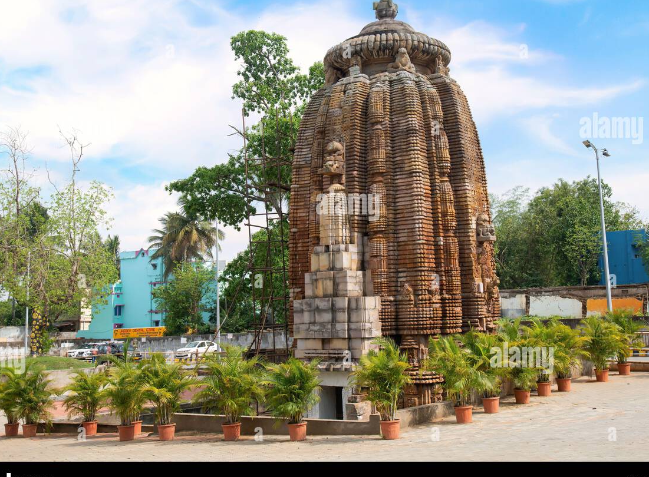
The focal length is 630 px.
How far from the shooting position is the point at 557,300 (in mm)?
36951

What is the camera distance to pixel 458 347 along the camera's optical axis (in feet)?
48.9

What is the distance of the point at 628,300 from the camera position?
34795 mm

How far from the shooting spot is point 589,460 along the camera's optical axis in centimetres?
878

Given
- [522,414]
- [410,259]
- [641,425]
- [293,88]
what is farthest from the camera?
[293,88]

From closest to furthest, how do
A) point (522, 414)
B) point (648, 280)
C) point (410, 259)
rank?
point (522, 414), point (410, 259), point (648, 280)

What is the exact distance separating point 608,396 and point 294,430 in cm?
861

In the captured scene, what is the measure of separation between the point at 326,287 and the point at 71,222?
21652 millimetres

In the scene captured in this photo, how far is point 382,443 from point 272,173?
66.6 feet

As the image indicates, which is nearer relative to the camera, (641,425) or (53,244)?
(641,425)

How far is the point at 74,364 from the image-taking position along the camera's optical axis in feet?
94.4

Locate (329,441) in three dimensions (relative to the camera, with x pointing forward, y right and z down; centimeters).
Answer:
(1186, 9, 384)

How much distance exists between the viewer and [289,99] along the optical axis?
32.3 meters

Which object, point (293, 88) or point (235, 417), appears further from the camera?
point (293, 88)

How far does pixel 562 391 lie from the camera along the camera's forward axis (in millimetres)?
17214

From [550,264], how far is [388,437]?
3918 centimetres

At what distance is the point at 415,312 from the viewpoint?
1616 cm

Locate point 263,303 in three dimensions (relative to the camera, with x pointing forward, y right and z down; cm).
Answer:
(2548, -247, 263)

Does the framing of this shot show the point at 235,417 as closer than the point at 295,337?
Yes

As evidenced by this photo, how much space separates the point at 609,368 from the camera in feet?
68.6

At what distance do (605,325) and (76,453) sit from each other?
49.7 feet

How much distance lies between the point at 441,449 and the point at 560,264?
39.0 m
